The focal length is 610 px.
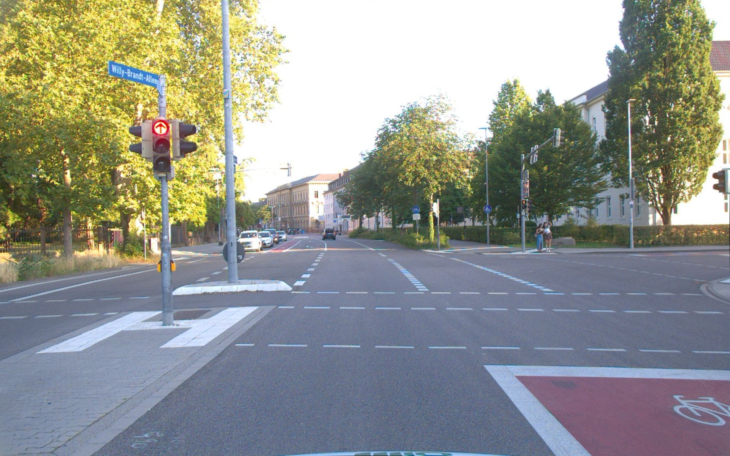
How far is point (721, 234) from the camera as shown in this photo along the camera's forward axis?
1483 inches

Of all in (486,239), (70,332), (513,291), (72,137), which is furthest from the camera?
(486,239)

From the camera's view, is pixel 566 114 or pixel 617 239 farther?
pixel 566 114

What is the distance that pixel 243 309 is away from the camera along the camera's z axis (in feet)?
38.4

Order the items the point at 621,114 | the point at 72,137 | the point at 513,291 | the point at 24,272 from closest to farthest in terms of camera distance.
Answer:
the point at 513,291 < the point at 24,272 < the point at 72,137 < the point at 621,114

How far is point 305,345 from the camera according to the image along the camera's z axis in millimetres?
7978

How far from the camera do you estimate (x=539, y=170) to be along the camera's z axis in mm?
44999

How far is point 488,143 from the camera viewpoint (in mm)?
55161

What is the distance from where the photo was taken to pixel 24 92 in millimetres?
23816

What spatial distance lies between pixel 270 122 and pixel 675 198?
28.2 metres

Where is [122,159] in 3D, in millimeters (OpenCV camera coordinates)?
(-11991, -2990, 29600)

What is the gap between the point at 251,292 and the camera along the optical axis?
1512 centimetres

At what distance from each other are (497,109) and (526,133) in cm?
985

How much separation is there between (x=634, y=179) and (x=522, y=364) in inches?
1545

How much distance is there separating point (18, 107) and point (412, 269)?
16074 millimetres

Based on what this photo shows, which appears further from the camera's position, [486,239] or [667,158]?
[486,239]

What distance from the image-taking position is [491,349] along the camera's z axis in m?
7.84

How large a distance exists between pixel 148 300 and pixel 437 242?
1224 inches

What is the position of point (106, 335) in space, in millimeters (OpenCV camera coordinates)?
(-3986, 1597, 9256)

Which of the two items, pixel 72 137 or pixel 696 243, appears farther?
pixel 696 243

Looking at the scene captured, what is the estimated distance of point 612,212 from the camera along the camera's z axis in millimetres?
59524

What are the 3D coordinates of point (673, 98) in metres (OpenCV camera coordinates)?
(19.00, -7.55, 38.61)

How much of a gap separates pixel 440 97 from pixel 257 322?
35691 millimetres
